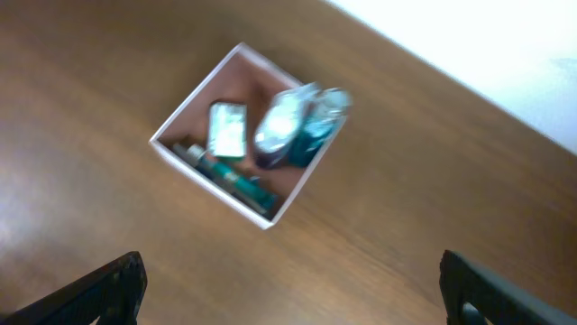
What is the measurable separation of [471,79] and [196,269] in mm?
621

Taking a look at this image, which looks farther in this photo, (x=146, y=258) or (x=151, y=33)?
(x=151, y=33)

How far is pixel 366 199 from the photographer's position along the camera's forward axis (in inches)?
19.58

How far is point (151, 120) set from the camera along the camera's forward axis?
0.476 metres

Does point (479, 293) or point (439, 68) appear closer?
point (479, 293)

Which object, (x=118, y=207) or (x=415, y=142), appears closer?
(x=118, y=207)

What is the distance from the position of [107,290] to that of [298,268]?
1.306 ft

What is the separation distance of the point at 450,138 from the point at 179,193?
0.502 metres

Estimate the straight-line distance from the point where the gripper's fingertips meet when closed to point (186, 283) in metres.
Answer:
0.379

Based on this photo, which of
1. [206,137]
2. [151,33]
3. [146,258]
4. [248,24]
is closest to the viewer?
[146,258]

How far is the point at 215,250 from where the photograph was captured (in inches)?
17.13

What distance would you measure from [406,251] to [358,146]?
19.3 cm

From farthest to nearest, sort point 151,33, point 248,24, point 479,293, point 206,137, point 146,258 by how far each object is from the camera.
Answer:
point 248,24 → point 151,33 → point 206,137 → point 146,258 → point 479,293

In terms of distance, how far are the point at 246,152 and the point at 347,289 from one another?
26.8cm

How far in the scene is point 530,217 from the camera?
1.772 feet

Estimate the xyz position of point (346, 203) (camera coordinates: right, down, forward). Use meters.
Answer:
(0.102, 0.070, 0.489)

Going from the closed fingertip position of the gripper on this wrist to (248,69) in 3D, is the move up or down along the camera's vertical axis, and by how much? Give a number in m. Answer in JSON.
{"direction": "up", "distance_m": 0.181}

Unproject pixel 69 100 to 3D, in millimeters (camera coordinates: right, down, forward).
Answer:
(-346, -97, 463)

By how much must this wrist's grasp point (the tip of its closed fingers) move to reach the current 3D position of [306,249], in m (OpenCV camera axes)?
(0.033, 0.103, 0.362)

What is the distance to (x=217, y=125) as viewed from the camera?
1.526 ft

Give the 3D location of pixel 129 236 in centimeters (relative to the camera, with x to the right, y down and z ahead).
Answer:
(-22.7, 11.0, 42.2)

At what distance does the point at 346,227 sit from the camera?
0.478 m

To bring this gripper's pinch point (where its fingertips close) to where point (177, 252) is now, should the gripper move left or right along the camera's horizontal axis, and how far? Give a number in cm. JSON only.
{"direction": "left", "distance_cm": 15.9}

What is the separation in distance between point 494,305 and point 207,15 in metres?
0.606

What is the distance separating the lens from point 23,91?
0.456 metres

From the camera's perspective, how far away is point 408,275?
18.55 inches

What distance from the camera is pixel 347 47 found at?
584 millimetres
